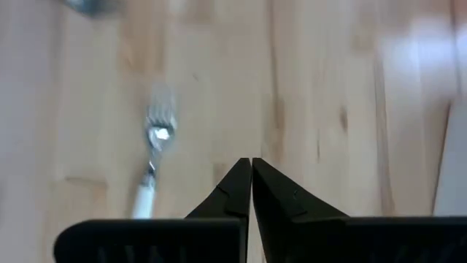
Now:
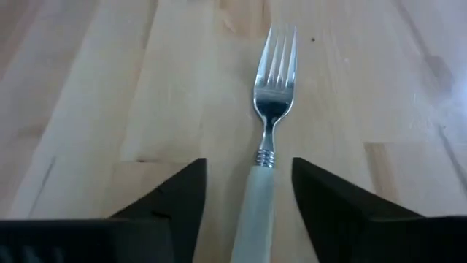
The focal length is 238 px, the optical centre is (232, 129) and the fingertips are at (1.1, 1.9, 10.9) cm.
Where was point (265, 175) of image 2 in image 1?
[146, 193]
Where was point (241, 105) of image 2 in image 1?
[136, 133]
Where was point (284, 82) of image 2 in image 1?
[166, 122]
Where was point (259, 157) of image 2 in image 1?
[144, 179]
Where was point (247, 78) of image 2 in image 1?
[141, 111]
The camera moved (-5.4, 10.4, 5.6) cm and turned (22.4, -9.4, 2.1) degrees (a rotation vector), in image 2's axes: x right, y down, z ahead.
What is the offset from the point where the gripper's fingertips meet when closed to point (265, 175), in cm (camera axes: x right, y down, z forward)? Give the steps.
Match in image 1: (146, 193)
Lens distortion: small
With the camera's turn undone = (146, 193) rotated by (-22.4, 9.4, -2.1) degrees = (180, 308)
Disparity in y = 308 - 175 = 133 px
Pixels from centre = 308 - 129 = 179 px
Depth = (focal length × move down - pixels from centre × move ahead) / disparity = (238 × 10.4 - 179 × 5.6) / 133 = (2475.2 - 1002.4) / 133 = 1472.8 / 133 = 11.1 cm
Right of the camera = (x - centre x) × depth / focal length = (265 - 232) × 11.1 / 238 = 1.5 cm
Down from the camera = (y - centre y) × depth / focal length = (175 - 129) × 11.1 / 238 = 2.1 cm
Offset = (right, down, depth) - fingertips = (1.5, 2.1, 11.1) - (1.1, 1.9, 10.9) = (0.4, 0.2, 0.2) cm
Between the fingers? yes
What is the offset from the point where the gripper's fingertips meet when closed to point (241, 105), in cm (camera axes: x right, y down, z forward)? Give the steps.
Match in image 1: (136, 133)
Lens distortion: small
With the camera's turn undone = (136, 133) rotated by (-22.4, 9.4, -2.1) degrees = (175, 232)
Disparity in y = 232 - 105 = 127 px
Pixels from centre = 232 - 129 = 103 px
Depth = (focal length × move down - pixels from centre × move ahead) / disparity = (238 × 10.4 - 103 × 5.6) / 127 = (2475.2 - 576.8) / 127 = 1898.4 / 127 = 14.9 cm
Right of the camera = (x - centre x) × depth / focal length = (241 - 232) × 14.9 / 238 = 0.6 cm
Down from the camera = (y - centre y) × depth / focal length = (105 - 129) × 14.9 / 238 = -1.5 cm
Offset = (right, down, depth) - fingertips = (0.6, -1.5, 14.9) - (1.1, 1.9, 10.9) = (-0.5, -3.4, 4.0) cm
Between the fingers? no
